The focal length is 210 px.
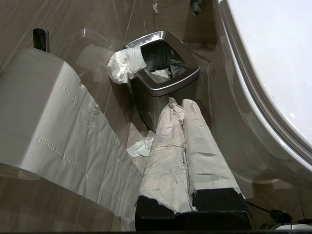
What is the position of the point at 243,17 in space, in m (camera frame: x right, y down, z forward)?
(0.191, -0.217, 0.454)

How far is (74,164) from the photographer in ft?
0.698

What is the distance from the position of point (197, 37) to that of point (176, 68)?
47.6cm

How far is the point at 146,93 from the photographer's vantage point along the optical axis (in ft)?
1.990

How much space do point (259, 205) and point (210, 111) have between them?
1.271 ft

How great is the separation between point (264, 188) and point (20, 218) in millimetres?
741

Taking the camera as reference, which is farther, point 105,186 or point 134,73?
point 134,73

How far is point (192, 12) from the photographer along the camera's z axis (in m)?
0.970

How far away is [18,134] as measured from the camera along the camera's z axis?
0.507 feet

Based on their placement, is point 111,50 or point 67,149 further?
point 111,50

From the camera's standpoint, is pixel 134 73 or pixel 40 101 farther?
pixel 134 73

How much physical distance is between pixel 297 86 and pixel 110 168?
0.340 meters

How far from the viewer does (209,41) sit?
1.087 m

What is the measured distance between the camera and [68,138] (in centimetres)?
19.9

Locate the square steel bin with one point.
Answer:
[162,78]

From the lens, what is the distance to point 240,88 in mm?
423

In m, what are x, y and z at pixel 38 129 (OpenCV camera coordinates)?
(-0.091, 0.009, 0.163)

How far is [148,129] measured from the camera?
2.765 feet
